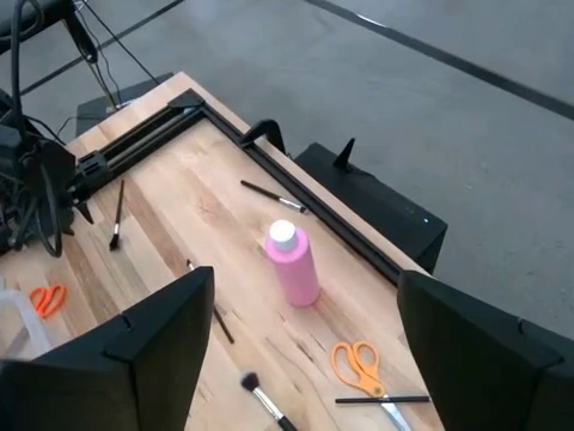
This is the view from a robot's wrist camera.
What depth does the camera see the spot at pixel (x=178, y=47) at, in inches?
102.4
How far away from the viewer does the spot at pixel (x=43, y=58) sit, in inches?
108.1
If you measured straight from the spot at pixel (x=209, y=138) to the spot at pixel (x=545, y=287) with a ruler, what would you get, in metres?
1.265
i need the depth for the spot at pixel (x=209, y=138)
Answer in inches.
29.6
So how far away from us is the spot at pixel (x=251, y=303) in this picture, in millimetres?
549
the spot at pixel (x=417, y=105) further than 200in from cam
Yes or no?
No
